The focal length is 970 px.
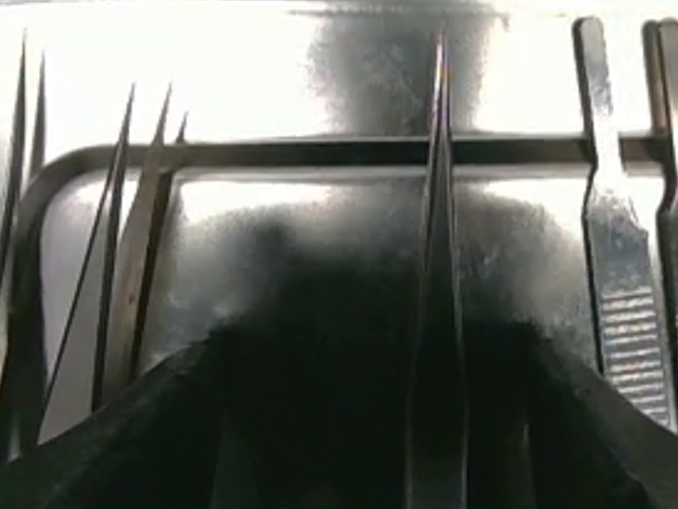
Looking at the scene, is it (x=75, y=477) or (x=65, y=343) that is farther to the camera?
(x=65, y=343)

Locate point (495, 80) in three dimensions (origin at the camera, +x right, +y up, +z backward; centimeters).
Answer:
(2.5, 2.8, -15.4)

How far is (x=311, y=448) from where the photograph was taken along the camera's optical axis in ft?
0.535

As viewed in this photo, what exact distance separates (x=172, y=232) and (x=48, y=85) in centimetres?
3.0

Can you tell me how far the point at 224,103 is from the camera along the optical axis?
157 mm

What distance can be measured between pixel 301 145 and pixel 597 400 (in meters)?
0.067

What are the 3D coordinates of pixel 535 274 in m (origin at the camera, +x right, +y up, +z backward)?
(0.032, -0.003, -0.158)

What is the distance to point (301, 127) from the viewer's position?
6.17 inches

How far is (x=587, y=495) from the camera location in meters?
0.095

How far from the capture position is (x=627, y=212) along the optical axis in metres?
0.155

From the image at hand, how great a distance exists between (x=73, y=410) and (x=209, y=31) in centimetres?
6.6

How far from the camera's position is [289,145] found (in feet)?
0.515

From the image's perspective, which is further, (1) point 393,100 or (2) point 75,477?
(1) point 393,100

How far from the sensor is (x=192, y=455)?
12.6cm

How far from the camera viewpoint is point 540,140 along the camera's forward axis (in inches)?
6.07

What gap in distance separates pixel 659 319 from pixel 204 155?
0.260 ft

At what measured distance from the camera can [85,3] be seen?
0.156 meters

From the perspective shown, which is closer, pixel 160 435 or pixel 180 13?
pixel 160 435

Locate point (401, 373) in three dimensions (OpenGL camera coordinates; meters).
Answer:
(0.010, -0.019, -0.160)

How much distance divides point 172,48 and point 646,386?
3.75 inches

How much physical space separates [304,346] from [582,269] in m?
0.047
